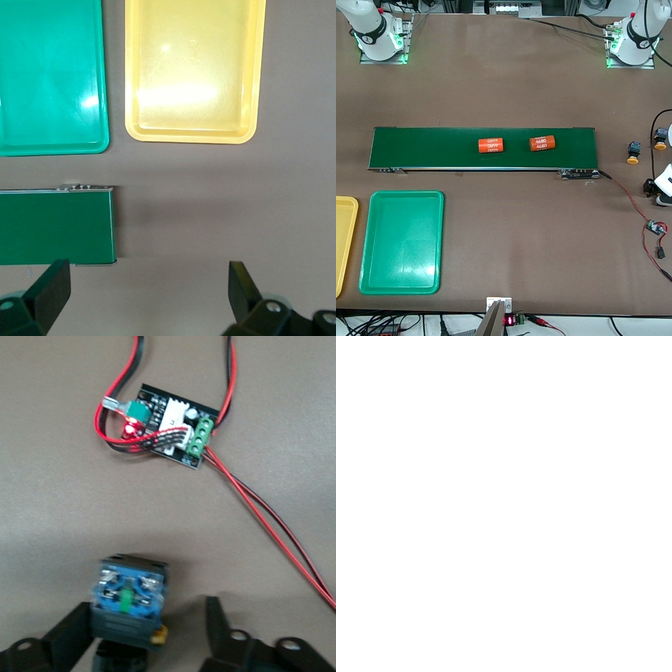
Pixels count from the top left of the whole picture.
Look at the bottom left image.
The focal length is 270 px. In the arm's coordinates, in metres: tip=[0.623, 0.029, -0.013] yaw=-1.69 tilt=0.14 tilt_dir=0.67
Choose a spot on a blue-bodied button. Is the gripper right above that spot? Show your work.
Blue-bodied button: pixel (127, 599)
Spot straight below the gripper: (150, 609)
Error right in the image ≈ -0.004 m
Error up in the image ≈ 0.019 m
Image right, in the arm's axes = (cos(yaw), sin(yaw)) = (cos(-1.69), sin(-1.69)) = (-0.119, -0.993)
Image up, in the arm's axes = (-sin(yaw), cos(yaw)) = (0.993, -0.119)
Move = error right * image right + error up * image up = -0.004 * (-0.119, -0.993) + 0.019 * (0.993, -0.119) = (0.019, 0.002) m
Goal = tip + move = (0.623, 0.029) + (0.019, 0.002) = (0.642, 0.031) m
Distance to move = sqrt(0.019^2 + 0.002^2) = 0.019 m
Lined up (within 0.02 m)? 0.019 < 0.02, so yes
